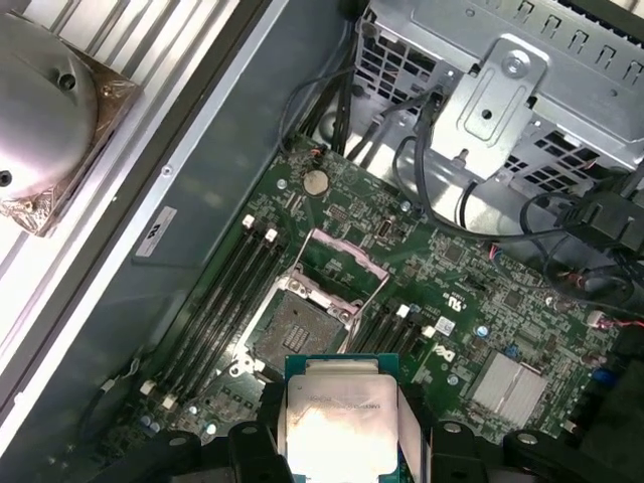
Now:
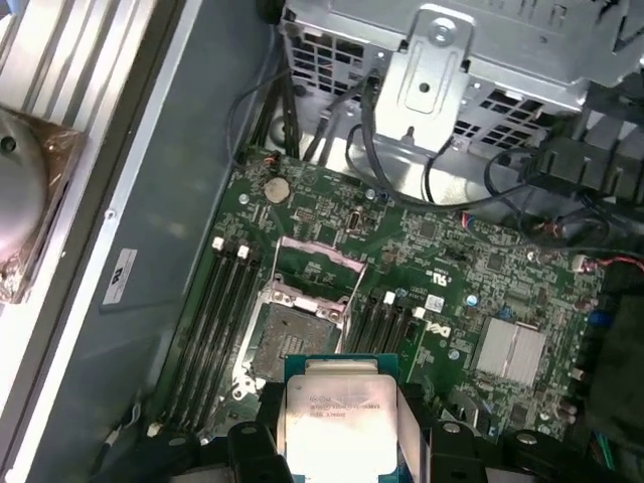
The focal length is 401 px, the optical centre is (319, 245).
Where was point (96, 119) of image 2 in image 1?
[153, 77]
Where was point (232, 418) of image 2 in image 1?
[225, 393]
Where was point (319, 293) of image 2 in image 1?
[335, 291]
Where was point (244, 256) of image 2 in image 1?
[270, 239]
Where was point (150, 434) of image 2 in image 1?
[143, 390]
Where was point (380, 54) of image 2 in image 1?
[450, 73]
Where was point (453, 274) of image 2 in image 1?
[469, 301]
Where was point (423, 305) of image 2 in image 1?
[433, 325]
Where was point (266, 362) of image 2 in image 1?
[268, 346]
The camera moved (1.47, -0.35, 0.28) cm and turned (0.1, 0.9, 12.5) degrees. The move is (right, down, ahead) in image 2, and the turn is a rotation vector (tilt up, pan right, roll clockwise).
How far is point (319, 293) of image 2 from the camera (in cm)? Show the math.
Same point in image 1: (335, 291)
Lens distortion: small
Without the rotation = (335, 291) rotated by (-0.1, -0.9, -12.5) degrees = (338, 288)
Disparity in x = 338 - 319 = 19 px
Pixels from centre = 338 - 319 = 19 px
Depth = (focal length * move right - pixels from centre * move ahead) / disparity = (401 * 1.47 - 19 * 0.28) / 19 = (589.47 - 5.32) / 19 = 584.15 / 19 = 30.7 cm
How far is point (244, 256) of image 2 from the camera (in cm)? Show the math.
Same point in image 1: (270, 239)
Lens distortion: small
Without the rotation = (270, 239) rotated by (-0.1, -0.9, -12.5) degrees = (264, 251)
Disparity in x = 264 - 244 = 20 px
Pixels from centre = 264 - 319 = -55 px
Depth = (focal length * move right - pixels from centre * move ahead) / disparity = (401 * 1.47 - (-55) * 0.28) / 20 = (589.47 - (-15.4)) / 20 = 604.87 / 20 = 30.2 cm
